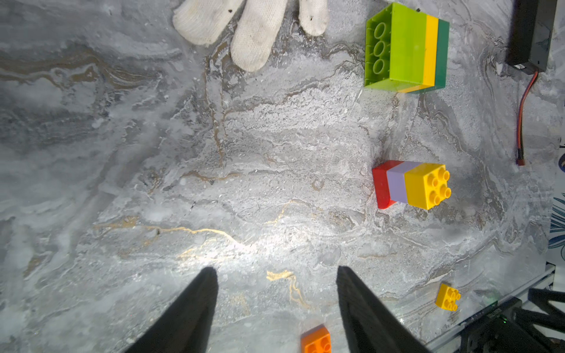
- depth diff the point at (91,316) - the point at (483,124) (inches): -6.8
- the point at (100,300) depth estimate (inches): 5.5
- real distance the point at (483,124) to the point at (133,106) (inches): 18.0
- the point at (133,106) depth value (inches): 5.4
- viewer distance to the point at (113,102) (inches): 5.2
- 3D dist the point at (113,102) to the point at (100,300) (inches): 5.1
